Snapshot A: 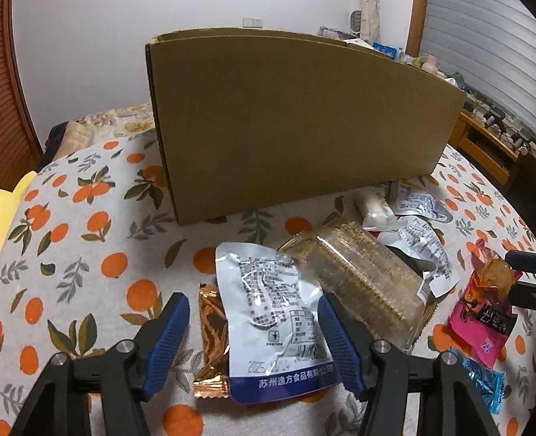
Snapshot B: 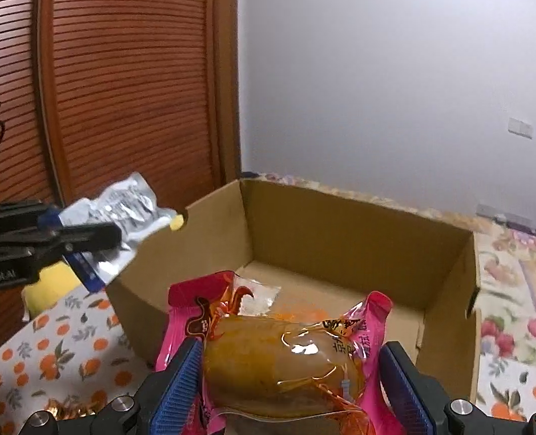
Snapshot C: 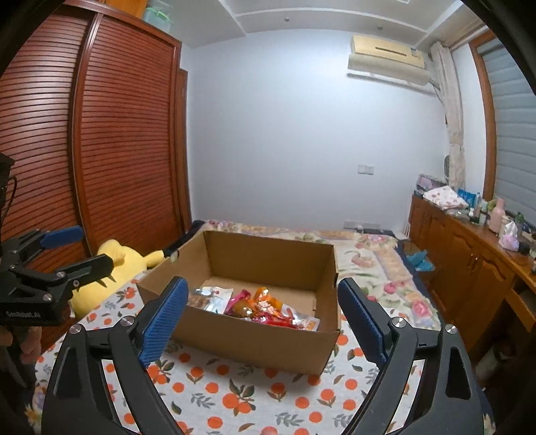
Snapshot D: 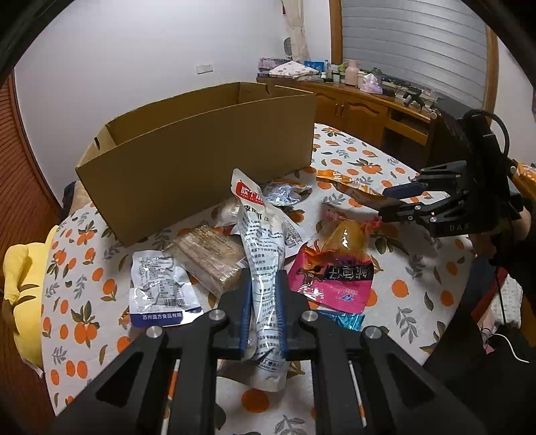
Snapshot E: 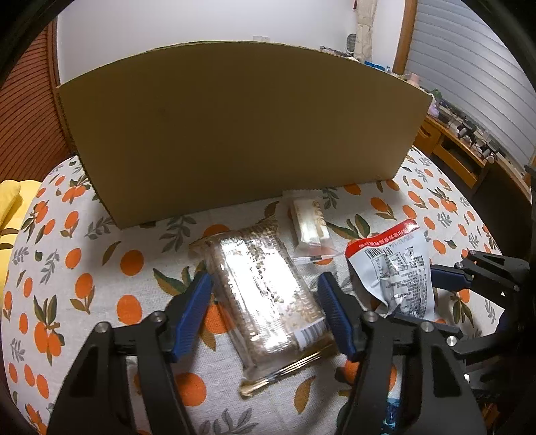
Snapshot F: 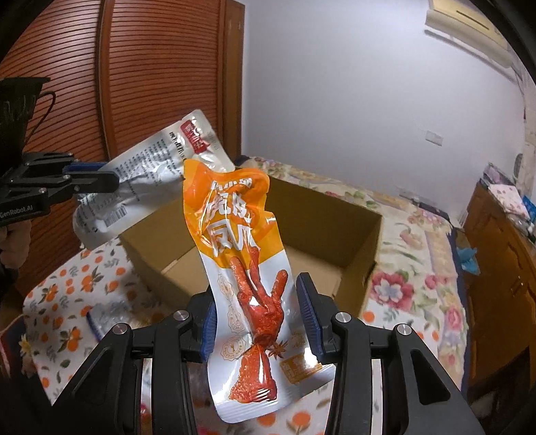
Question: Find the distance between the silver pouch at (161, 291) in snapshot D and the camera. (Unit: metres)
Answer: 0.155

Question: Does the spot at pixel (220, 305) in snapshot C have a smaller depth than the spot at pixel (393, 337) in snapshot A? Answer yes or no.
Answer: No.

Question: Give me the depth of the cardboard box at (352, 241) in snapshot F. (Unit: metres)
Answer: 0.314

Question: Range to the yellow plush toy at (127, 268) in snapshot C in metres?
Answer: 0.630

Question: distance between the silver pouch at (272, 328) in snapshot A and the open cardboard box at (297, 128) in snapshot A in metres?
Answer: 0.112

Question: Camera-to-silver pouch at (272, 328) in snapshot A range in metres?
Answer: 0.100

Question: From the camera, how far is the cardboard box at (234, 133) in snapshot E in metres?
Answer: 0.113

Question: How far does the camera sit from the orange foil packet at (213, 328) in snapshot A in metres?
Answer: 0.105

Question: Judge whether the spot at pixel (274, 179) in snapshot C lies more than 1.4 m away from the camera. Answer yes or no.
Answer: Yes.

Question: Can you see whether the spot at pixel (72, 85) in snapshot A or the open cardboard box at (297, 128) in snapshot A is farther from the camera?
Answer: spot at pixel (72, 85) in snapshot A

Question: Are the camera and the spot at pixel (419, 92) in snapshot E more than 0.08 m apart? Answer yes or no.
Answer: Yes.

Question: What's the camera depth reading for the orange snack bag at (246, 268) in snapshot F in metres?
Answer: 0.112

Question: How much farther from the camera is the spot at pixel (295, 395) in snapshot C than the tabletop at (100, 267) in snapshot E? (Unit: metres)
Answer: 0.102

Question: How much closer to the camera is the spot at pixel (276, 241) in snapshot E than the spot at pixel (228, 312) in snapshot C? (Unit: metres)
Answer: 0.253

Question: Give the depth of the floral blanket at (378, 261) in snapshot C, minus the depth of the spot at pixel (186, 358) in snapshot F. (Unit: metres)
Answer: 0.975

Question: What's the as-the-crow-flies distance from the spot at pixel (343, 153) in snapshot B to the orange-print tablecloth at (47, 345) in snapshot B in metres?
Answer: 2.009

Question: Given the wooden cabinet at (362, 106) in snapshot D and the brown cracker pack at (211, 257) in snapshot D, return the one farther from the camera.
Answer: wooden cabinet

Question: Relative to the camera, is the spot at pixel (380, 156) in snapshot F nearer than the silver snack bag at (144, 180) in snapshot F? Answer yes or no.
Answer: No.

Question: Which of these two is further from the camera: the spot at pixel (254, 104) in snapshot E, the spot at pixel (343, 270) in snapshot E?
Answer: spot at pixel (343, 270) in snapshot E

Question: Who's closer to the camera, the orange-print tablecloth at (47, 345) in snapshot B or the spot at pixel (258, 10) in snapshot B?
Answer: orange-print tablecloth at (47, 345) in snapshot B

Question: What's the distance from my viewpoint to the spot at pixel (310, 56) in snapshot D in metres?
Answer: 1.564

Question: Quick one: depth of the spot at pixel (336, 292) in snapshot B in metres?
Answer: 0.383

